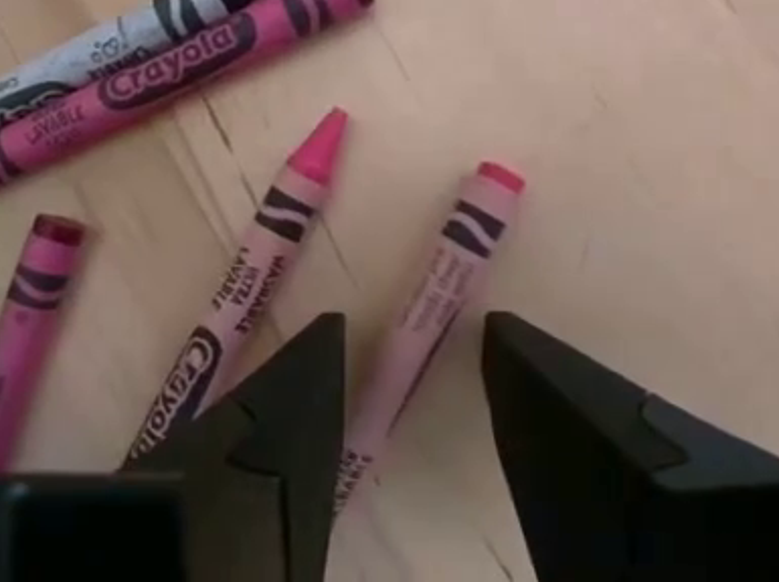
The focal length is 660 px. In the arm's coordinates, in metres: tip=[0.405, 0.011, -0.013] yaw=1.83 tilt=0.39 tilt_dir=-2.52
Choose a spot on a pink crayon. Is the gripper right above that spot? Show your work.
Pink crayon: at (478, 219)
Going straight down, the gripper lands at: (421, 333)
Gap right in the picture ≈ 0.009 m
Gap up in the picture ≈ 0.018 m
Picture right, in the arm's axes = (cos(yaw), sin(yaw)) = (cos(1.83), sin(1.83)) = (-0.256, 0.967)
Picture up, in the arm's axes = (-sin(yaw), cos(yaw)) = (-0.967, -0.256)
Move = gap right × picture right + gap up × picture up = 0.009 × (-0.256, 0.967) + 0.018 × (-0.967, -0.256) = (-0.020, 0.004) m
Goal = tip + move = (0.405, 0.011) + (-0.020, 0.004) = (0.385, 0.015) m
Distance to move = √((-0.020)² + 0.004²) = 0.02040 m
Lined up (within 0.02 m)? 0.02040 ≥ 0.02, so no
